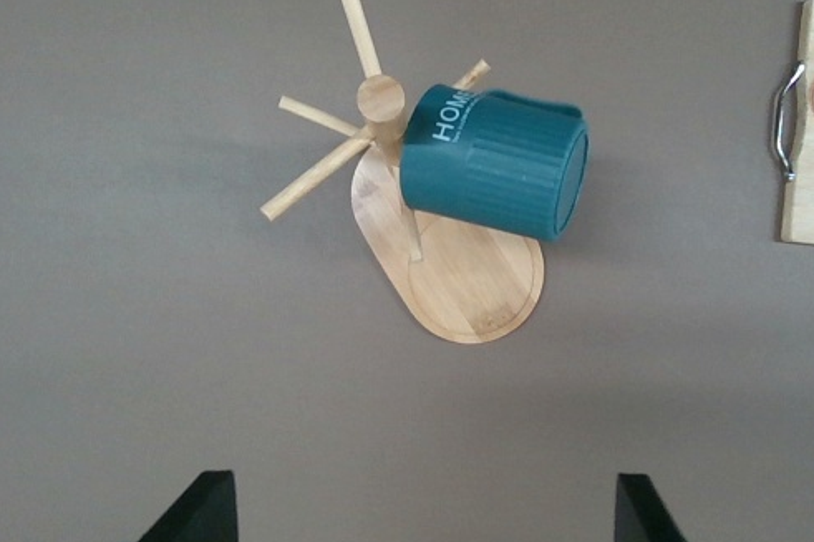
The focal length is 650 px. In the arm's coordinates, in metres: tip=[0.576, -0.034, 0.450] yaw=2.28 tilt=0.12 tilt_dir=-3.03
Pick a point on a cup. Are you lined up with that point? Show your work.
Cup: pixel (491, 164)
Where the gripper would land: (425, 338)
Gap right in the picture ≈ 0.040 m
Gap up in the picture ≈ 0.124 m
Picture right, in the arm's axes = (cos(yaw), sin(yaw)) = (cos(2.28), sin(2.28)) = (-0.651, 0.759)
Picture up, in the arm's axes = (-sin(yaw), cos(yaw)) = (-0.759, -0.651)
Move = gap right × picture right + gap up × picture up = 0.040 × (-0.651, 0.759) + 0.124 × (-0.759, -0.651) = (-0.120, -0.050) m
New position = tip + move = (0.576, -0.034) + (-0.120, -0.050) = (0.456, -0.084) m
Length of the move = √((-0.120)² + (-0.050)²) = 0.130 m
Lined up (within 0.02 m)? 0.130 ≥ 0.02, so no
